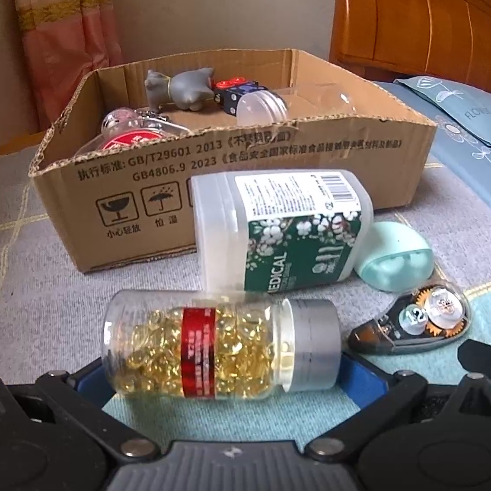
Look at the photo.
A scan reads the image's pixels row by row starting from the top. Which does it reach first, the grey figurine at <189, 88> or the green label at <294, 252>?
The grey figurine

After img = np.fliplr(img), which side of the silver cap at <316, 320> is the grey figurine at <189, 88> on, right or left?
Right

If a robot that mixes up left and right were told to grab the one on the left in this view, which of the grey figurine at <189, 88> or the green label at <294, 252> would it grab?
The green label

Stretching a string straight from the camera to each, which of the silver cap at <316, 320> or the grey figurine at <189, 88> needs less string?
The silver cap

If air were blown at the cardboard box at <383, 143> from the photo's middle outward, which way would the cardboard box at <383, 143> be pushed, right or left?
Right

